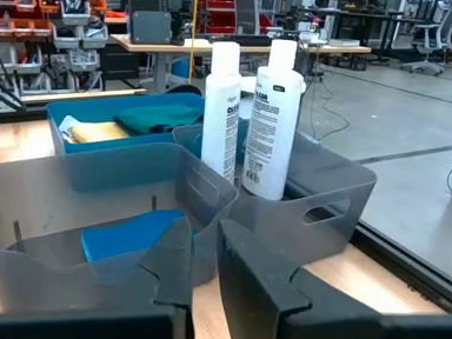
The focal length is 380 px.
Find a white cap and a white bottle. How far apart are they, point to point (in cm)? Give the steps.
White cap: pixel (225, 57), depth ≈ 36.5 cm
White bottle: pixel (280, 82), depth ≈ 40.6 cm
Difference in the image plane ≈ 6.6 cm
Depth difference = 40.6 - 36.5 = 4.1 cm
Distance = √(difference in the image plane² + depth difference²) = √(6.6² + 4.1²) = 7.8 cm
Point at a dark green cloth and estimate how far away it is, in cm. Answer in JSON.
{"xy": [144, 120], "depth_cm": 55.2}
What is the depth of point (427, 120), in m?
3.722
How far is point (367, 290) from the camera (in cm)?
32.9
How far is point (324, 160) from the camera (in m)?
0.414
